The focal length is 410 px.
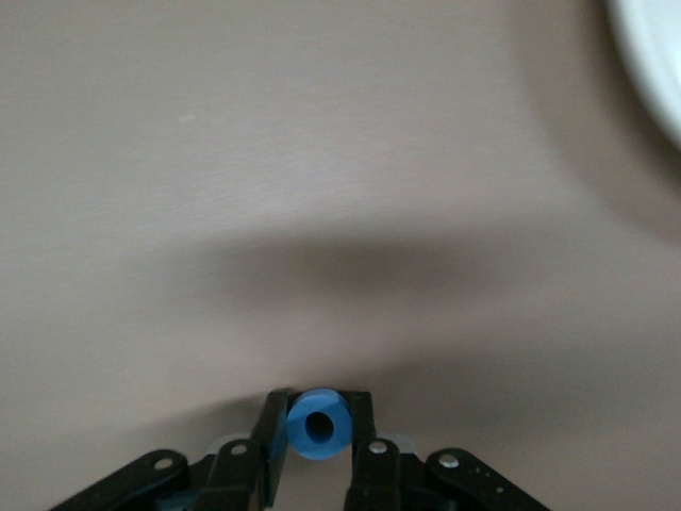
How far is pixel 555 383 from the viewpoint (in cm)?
16.5

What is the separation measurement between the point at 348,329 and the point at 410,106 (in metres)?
0.09

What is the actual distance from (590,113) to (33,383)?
23.7 cm

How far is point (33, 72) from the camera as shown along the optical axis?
14.7 cm

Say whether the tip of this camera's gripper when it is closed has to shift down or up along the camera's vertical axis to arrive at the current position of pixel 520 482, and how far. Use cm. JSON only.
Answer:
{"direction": "down", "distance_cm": 2.9}

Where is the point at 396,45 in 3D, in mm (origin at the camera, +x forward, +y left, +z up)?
(152, -19, 79)

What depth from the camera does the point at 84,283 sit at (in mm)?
154

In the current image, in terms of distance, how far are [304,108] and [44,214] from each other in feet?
0.34

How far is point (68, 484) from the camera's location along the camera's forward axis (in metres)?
0.16

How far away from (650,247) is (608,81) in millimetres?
67

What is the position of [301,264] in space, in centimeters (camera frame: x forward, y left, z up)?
(15.7, 1.6, -0.2)

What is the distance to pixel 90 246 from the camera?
153 millimetres

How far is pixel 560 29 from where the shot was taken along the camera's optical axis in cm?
15.4

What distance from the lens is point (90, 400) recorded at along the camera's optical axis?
0.518ft

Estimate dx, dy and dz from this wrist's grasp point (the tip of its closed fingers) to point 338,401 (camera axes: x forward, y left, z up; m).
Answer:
(-0.020, -0.009, 0.013)

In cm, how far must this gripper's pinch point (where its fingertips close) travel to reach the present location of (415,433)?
4.0

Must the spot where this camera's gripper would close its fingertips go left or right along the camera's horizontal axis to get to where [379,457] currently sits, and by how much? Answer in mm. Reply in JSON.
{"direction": "right", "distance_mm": 20}

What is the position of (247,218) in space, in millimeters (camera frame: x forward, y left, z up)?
(155, 36, 16)

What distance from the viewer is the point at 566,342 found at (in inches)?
6.44

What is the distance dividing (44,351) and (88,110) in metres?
0.09

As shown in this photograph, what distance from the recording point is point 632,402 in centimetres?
16.7

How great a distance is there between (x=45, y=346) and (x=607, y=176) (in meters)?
0.23
